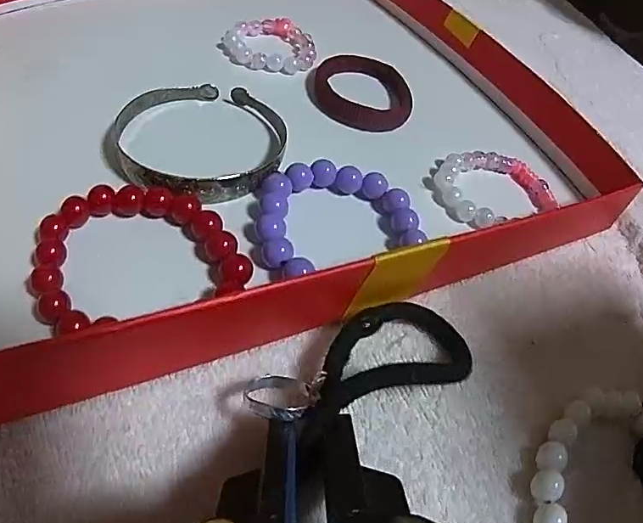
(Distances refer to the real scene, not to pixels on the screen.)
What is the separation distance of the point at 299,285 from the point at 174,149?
0.087 meters

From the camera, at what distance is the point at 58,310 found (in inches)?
4.92

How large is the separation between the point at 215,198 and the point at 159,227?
0.068 ft

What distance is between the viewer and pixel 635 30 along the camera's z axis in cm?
65.6

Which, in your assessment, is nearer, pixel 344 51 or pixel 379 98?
pixel 379 98

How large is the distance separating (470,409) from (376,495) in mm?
61

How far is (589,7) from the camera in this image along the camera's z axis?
70.4 centimetres

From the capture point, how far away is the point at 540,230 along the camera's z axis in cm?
17.0

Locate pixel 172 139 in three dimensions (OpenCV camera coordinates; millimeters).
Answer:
(-54, -45, 182)

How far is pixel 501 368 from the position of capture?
15.2cm

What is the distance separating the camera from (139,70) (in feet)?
0.693

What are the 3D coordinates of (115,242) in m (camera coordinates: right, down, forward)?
(-0.061, -0.006, 0.147)

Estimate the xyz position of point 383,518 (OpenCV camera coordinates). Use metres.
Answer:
(0.011, 0.042, 0.079)

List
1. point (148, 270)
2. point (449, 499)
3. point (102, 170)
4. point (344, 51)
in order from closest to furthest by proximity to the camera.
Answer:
point (449, 499), point (148, 270), point (102, 170), point (344, 51)

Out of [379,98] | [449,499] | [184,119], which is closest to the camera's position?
[449,499]

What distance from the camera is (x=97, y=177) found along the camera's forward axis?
16.5 centimetres

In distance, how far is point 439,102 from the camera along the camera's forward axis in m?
0.242

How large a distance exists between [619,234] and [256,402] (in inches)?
7.52

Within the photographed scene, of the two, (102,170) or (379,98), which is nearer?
(102,170)

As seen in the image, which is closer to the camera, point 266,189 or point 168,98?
point 266,189

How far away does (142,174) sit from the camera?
160 millimetres

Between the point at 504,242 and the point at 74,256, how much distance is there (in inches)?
5.24

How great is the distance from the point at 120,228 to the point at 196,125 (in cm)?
5.9
